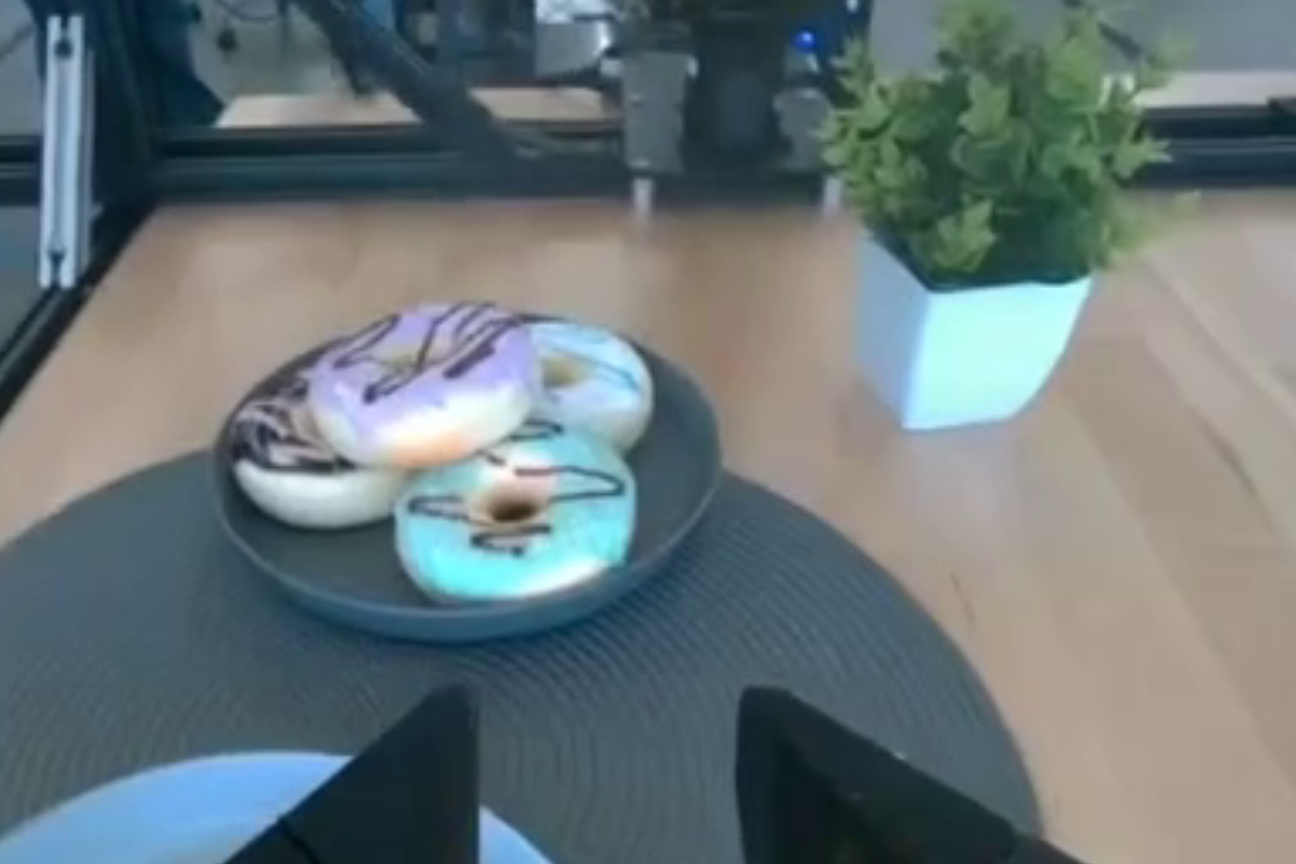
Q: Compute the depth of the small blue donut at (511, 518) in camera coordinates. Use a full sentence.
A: The distance from the camera to the small blue donut at (511, 518) is 373 millimeters.
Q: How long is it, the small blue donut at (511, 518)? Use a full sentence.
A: The object referred to as the small blue donut at (511, 518) is roughly 83 millimeters long.
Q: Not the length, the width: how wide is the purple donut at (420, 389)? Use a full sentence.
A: Measured across, the purple donut at (420, 389) comes to 80 millimeters.
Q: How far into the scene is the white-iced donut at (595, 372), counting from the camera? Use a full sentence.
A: The distance from the camera to the white-iced donut at (595, 372) comes out to 433 millimeters.
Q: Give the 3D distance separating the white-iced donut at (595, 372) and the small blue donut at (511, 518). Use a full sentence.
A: The distance from the white-iced donut at (595, 372) to the small blue donut at (511, 518) is 92 millimeters.
